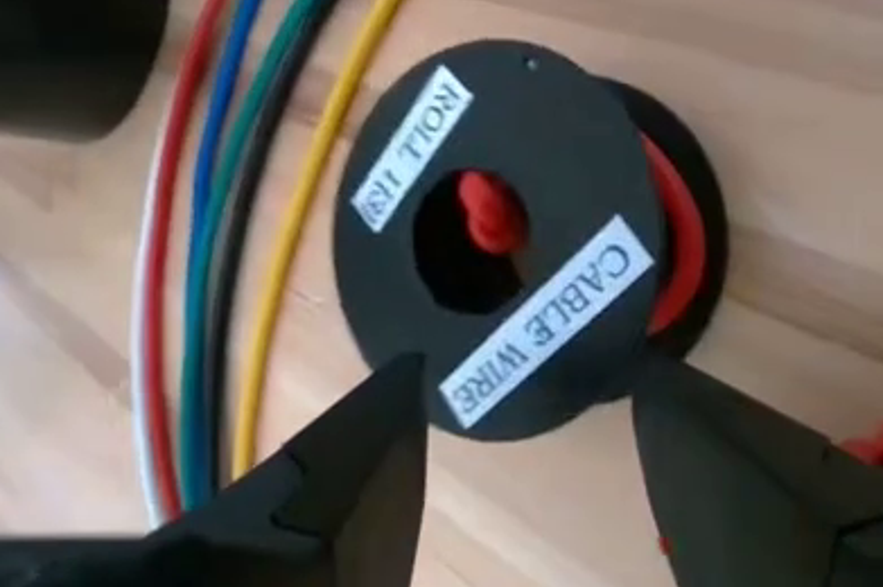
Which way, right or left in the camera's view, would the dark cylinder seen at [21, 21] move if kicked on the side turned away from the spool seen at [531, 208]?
Right
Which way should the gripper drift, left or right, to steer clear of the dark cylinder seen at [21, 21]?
Right
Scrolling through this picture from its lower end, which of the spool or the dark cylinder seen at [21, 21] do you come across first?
The spool
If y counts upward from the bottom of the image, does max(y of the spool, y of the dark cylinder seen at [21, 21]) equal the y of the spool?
No
